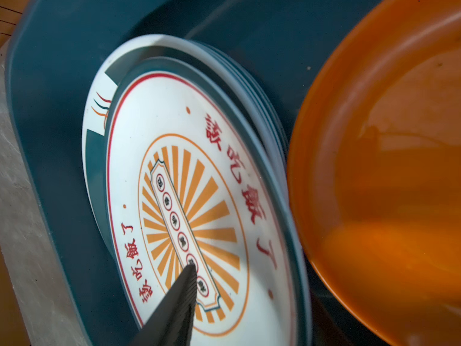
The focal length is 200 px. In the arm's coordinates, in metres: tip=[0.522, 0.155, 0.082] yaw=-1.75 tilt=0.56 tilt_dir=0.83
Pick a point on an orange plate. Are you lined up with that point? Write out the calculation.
Orange plate: pixel (412, 159)
Spot straight below the gripper: (246, 260)
Gap right in the picture ~ 0.066 m
Gap up in the picture ~ 0.051 m
Picture right, in the arm's axes = (cos(yaw), sin(yaw)) = (cos(-1.75), sin(-1.75)) = (-0.178, -0.984)
Picture up, in the arm's axes = (-sin(yaw), cos(yaw)) = (0.984, -0.178)
Move = gap right * picture right + gap up * picture up = 0.066 * (-0.178, -0.984) + 0.051 * (0.984, -0.178) = (0.038, -0.074) m
New position = tip + move = (0.522, 0.155) + (0.038, -0.074) = (0.560, 0.081) m
Length of the move = sqrt(0.038**2 + (-0.074)**2) = 0.083 m
Lined up (within 0.02 m)? 0.083 >= 0.02, so no
